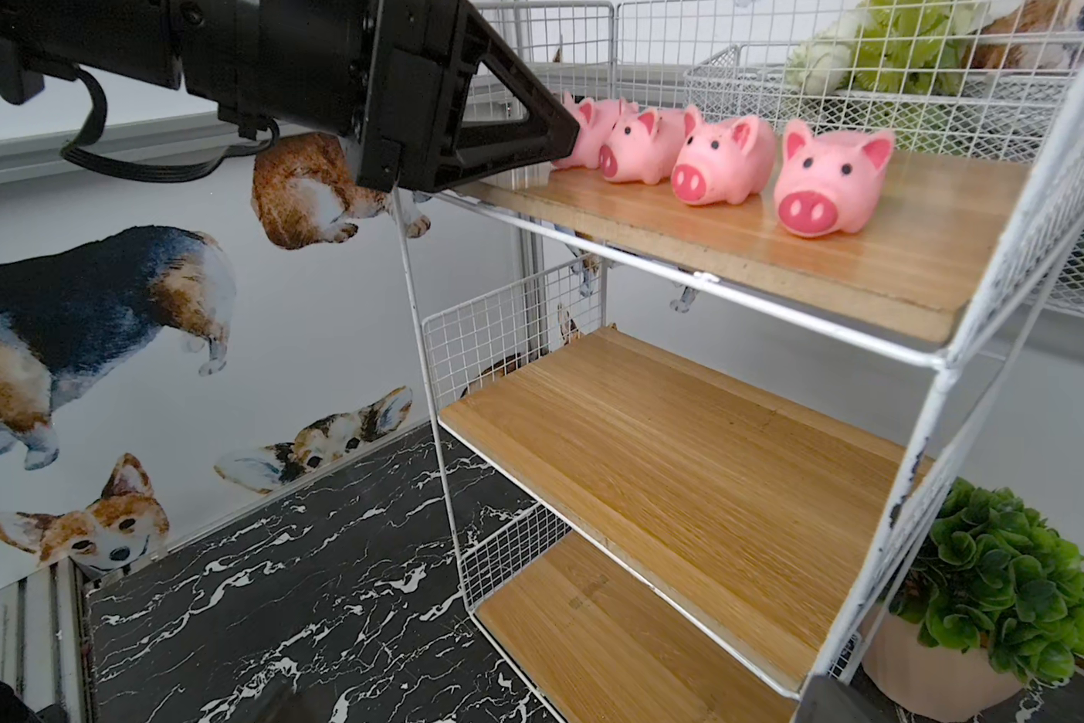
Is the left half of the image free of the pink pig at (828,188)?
yes
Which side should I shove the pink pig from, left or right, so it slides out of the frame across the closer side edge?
left
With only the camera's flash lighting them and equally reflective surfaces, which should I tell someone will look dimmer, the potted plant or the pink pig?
the potted plant
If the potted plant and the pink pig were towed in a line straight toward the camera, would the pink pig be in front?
yes
